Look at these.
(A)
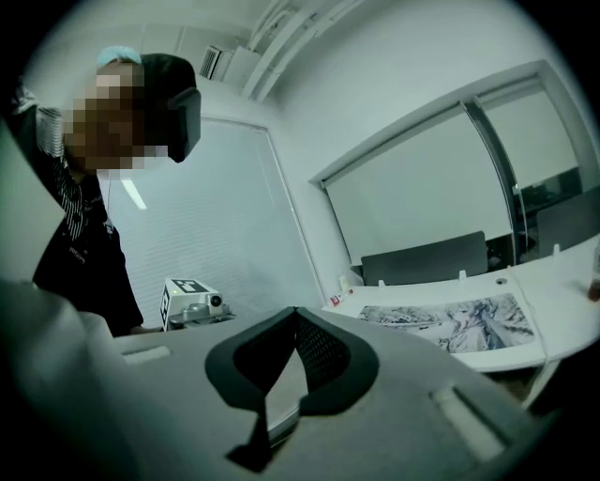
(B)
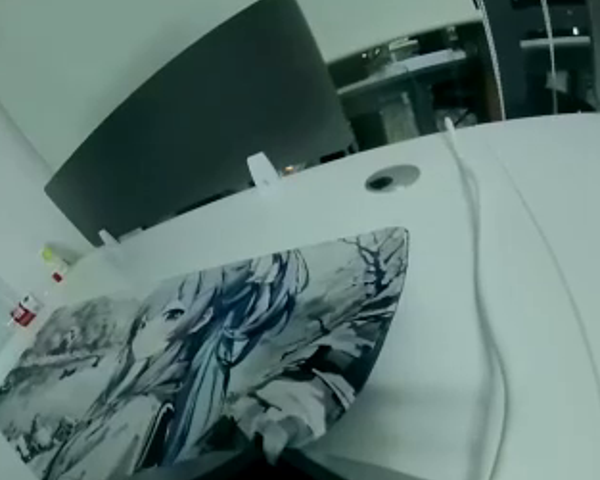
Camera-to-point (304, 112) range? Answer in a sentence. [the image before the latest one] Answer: Point (304, 112) lies at roughly 105.2 centimetres from the camera.
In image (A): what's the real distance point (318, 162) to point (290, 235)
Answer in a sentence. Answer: The vector from point (318, 162) to point (290, 235) has a length of 66.6 centimetres.
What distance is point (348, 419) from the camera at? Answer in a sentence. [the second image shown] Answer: The camera sees point (348, 419) at a depth of 13.4 centimetres.
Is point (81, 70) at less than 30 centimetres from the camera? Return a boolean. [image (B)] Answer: false
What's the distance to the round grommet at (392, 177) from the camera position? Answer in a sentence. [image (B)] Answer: Seen from the camera, the round grommet at (392, 177) lies at a depth of 33.9 centimetres.
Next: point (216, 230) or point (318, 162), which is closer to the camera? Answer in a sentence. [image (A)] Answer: Between point (216, 230) and point (318, 162), the one closer to the camera is point (216, 230).
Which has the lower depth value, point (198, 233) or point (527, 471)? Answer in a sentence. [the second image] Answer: For point (198, 233) versus point (527, 471), closer to the camera is point (527, 471).
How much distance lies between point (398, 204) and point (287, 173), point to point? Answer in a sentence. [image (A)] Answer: A string stretched from point (398, 204) to point (287, 173) would measure 88.2 centimetres.
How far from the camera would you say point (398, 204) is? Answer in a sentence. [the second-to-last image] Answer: In camera coordinates, point (398, 204) has a depth of 86.2 centimetres.
